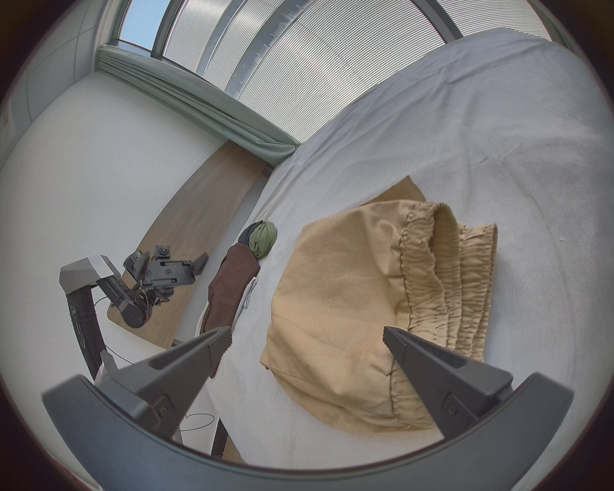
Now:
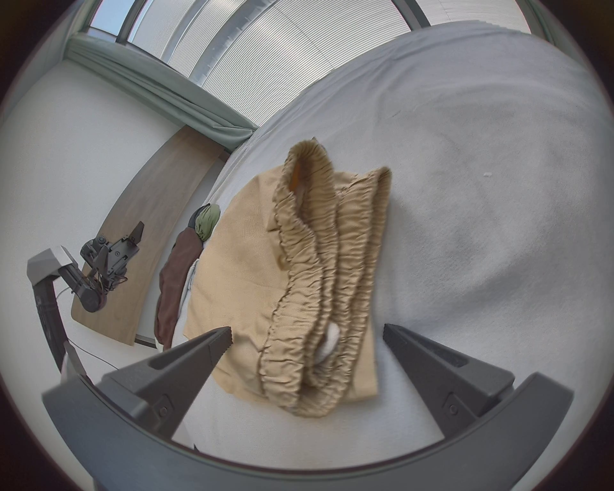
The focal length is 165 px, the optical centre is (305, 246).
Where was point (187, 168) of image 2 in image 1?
[232, 182]
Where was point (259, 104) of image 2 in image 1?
[301, 120]
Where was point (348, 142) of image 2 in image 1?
[441, 184]
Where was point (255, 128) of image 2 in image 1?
[298, 145]
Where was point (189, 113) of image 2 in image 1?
[233, 128]
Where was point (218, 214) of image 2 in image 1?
[275, 233]
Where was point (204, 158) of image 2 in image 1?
[247, 173]
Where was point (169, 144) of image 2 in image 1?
[214, 158]
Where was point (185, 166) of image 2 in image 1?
[230, 180]
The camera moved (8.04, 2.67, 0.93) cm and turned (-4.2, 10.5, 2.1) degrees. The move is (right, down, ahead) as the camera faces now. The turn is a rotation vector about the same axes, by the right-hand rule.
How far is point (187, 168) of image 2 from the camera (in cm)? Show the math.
In image 1: (232, 182)
Lens distortion: too large to triangulate
Estimated depth: about 93.3 cm
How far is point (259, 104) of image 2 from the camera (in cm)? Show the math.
In image 1: (301, 120)
Lens distortion: too large to triangulate
Estimated depth: about 91.9 cm
